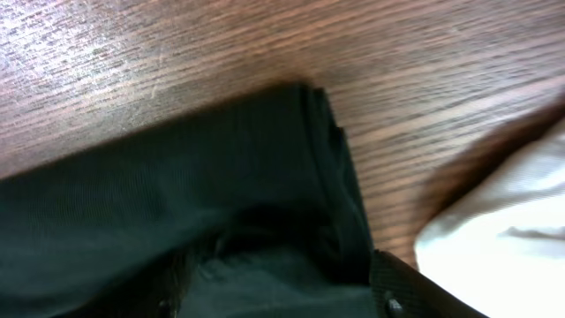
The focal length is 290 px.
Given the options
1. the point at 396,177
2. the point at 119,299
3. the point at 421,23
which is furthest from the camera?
the point at 396,177

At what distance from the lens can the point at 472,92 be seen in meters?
0.099

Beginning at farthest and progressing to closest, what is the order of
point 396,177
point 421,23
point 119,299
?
point 396,177
point 421,23
point 119,299

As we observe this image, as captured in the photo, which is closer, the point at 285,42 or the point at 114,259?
the point at 285,42

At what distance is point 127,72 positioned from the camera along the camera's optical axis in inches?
3.89

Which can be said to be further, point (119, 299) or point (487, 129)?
point (487, 129)

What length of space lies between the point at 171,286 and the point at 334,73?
0.084 metres

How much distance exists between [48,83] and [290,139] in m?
0.089

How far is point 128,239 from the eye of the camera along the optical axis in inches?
5.05

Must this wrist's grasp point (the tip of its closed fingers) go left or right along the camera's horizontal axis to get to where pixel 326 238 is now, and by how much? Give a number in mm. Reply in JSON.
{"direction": "right", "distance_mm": 21}

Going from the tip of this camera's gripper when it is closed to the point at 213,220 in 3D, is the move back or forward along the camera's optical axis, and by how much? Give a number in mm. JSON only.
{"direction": "forward", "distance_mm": 29}

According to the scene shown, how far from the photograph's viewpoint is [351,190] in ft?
0.384

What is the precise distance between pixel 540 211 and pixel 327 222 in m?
0.080

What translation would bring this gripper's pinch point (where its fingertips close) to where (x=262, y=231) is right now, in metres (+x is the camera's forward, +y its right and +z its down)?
(0.032, -0.007, -0.002)

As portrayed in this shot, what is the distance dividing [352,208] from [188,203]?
6.8 cm

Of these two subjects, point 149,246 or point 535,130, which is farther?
point 149,246

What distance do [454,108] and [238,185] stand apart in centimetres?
8.5

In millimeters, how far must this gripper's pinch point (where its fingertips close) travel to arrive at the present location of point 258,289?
57

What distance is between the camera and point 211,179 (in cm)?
11.4

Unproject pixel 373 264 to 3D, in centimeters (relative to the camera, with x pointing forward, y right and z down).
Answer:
(9.4, 3.1, 3.5)

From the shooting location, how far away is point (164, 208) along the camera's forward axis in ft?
0.391

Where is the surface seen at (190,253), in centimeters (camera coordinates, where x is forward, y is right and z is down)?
(13.3, -4.2, 4.4)

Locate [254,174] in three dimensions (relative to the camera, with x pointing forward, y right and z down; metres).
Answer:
(0.112, -0.010, 0.006)

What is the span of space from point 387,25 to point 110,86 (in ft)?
0.315

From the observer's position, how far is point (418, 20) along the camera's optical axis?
0.088 metres

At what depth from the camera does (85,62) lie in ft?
0.319

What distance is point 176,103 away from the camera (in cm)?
10.4
